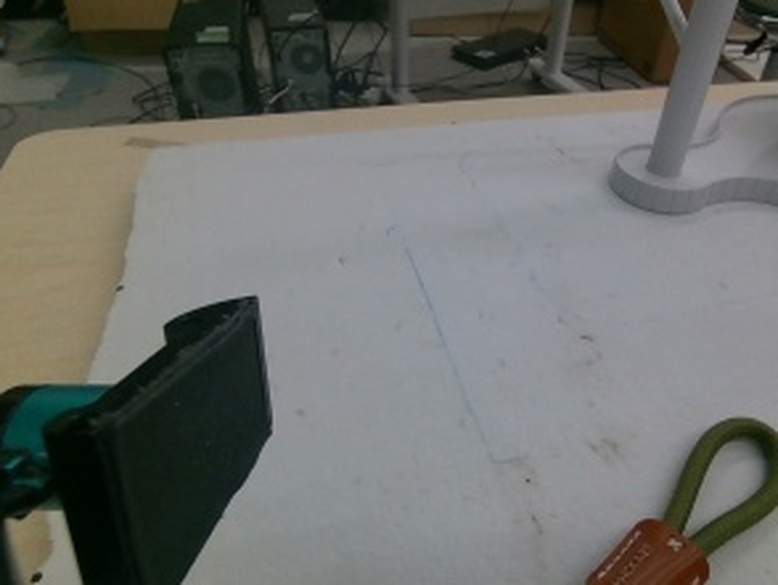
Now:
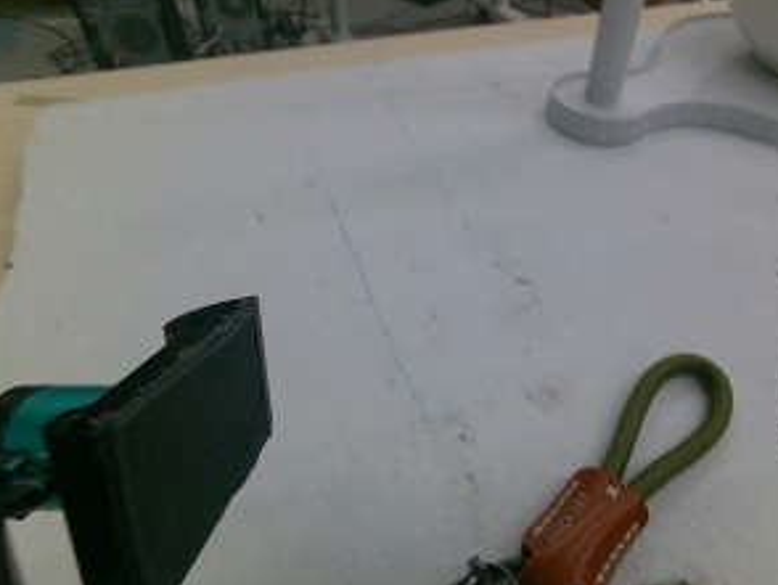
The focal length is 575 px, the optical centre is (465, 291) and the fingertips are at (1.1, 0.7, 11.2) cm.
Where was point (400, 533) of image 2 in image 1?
[468, 566]
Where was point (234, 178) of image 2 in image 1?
[320, 223]
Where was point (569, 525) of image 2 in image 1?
[632, 572]
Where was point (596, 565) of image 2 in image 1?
out of view
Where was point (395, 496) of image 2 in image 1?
[463, 530]
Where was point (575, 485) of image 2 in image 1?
[637, 535]
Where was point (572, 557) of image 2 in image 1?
out of view
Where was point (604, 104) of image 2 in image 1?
[666, 175]
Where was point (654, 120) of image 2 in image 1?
[714, 193]
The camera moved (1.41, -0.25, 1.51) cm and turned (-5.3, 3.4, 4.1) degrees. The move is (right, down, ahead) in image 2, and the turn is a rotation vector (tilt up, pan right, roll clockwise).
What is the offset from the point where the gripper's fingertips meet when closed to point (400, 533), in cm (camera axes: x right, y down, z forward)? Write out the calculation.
Same point in image 1: (468, 566)
Lens distortion: small
With the camera's turn undone = (468, 566) rotated by (5.3, -3.4, -4.1) degrees = (451, 504)
Parallax in x = 451 - 400 = 51 px
Pixels from centre = 451 - 465 = -14 px
Depth = (focal length · move right - pixels from centre · move ahead) / parallax = (575 · 1.41 - (-14) · 1.51) / 51 = (810.75 - (-21.14)) / 51 = 831.89 / 51 = 16.3 cm
Right of the camera = (x - centre x) · depth / focal length = (400 - 465) · 16.3 / 575 = -1.8 cm
Down from the camera = (y - centre y) · depth / focal length = (533 - 291) · 16.3 / 575 = 6.9 cm
Offset = (right, down, depth) - fingertips = (-1.8, 6.9, 16.3) - (1.1, 0.7, 11.2) = (-2.9, 6.2, 5.1) cm
Is that point where the fingertips would close? no
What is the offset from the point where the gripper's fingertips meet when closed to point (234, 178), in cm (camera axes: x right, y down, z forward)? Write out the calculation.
Same point in image 1: (320, 223)
Lens distortion: small
With the camera's turn undone = (320, 223) rotated by (5.3, -3.4, -4.1) degrees = (274, 179)
Parallax in x = 274 - 234 = 40 px
Pixels from centre = 274 - 465 = -191 px
Depth = (focal length · move right - pixels from centre · move ahead) / parallax = (575 · 1.41 - (-191) · 1.51) / 40 = (810.75 - (-288.41)) / 40 = 1099.16 / 40 = 27.5 cm
Right of the camera = (x - centre x) · depth / focal length = (234 - 465) · 27.5 / 575 = -11.0 cm
Down from the camera = (y - centre y) · depth / focal length = (178 - 291) · 27.5 / 575 = -5.4 cm
Offset = (right, down, depth) - fingertips = (-11.0, -5.4, 27.5) - (1.1, 0.7, 11.2) = (-12.1, -6.1, 16.3) cm
Is that point where the fingertips would close? no
